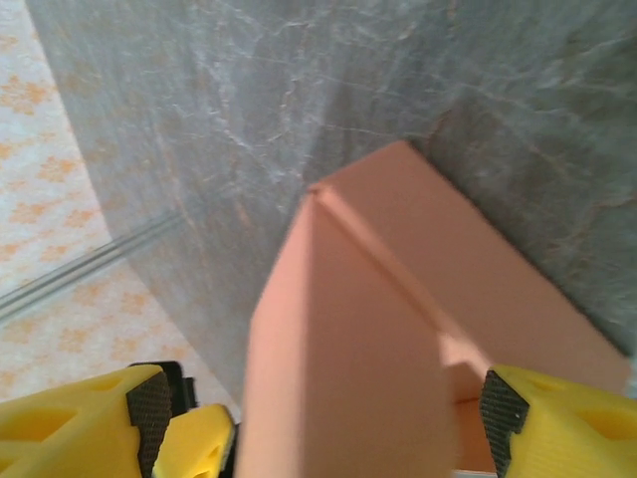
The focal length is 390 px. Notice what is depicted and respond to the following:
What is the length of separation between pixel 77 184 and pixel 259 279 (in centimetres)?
49.2

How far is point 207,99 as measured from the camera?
0.725 feet

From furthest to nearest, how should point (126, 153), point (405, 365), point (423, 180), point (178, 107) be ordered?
point (126, 153), point (178, 107), point (423, 180), point (405, 365)

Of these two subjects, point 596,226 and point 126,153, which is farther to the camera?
point 126,153

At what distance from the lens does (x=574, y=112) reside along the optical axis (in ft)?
0.312

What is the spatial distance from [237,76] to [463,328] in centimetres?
15.5

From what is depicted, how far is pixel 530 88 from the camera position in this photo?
10.0 centimetres

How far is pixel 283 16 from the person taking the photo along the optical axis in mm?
148

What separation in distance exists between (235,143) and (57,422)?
0.584 feet

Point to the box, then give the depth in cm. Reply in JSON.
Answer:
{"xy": [358, 368], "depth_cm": 9.7}

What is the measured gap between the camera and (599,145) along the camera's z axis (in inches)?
3.74

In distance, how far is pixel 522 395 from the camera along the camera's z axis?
74 millimetres

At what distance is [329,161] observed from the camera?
6.77 inches

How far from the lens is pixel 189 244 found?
1.296 ft

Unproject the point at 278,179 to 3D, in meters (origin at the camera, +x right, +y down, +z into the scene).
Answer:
(-0.024, -0.030, 0.211)

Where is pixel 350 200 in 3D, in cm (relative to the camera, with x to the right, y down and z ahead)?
(0.8, -1.0, 11.4)

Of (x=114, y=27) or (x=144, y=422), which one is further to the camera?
(x=114, y=27)

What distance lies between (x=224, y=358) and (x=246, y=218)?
1.186 ft
